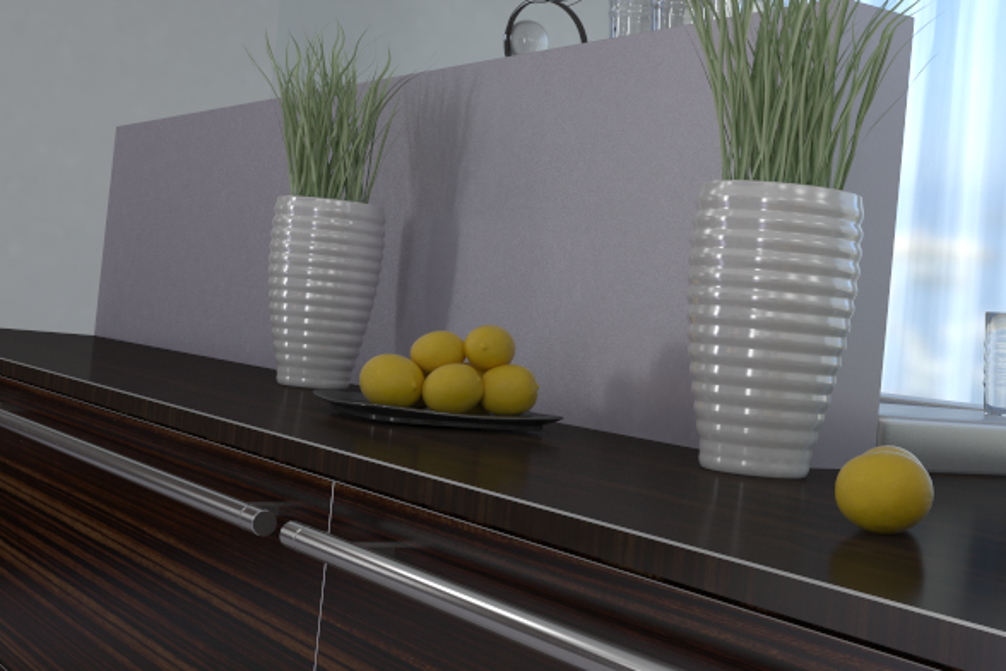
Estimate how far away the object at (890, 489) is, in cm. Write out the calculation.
Edge pixels: (834, 489), (933, 489)
True size ≈ 6.1 cm
Size in the image = 933 - 834 = 99 px
Focal length ≈ 1520 px
Depth = focal length × true size / size in the image = 1520 × 6.1 / 99 = 93.7 cm
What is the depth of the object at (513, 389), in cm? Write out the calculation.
Edge pixels: (483, 389), (538, 389)
True size ≈ 5.6 cm
Size in the image = 538 - 483 = 55 px
Depth = focal length × true size / size in the image = 1520 × 5.6 / 55 = 154.8 cm
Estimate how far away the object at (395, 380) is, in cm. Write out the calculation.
Edge pixels: (359, 380), (423, 380)
True size ≈ 6.5 cm
Size in the image = 423 - 359 = 64 px
Depth = focal length × true size / size in the image = 1520 × 6.5 / 64 = 154.4 cm
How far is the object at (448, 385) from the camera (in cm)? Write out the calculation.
Edge pixels: (422, 388), (483, 388)
True size ≈ 6.1 cm
Size in the image = 483 - 422 = 61 px
Depth = focal length × true size / size in the image = 1520 × 6.1 / 61 = 152.0 cm
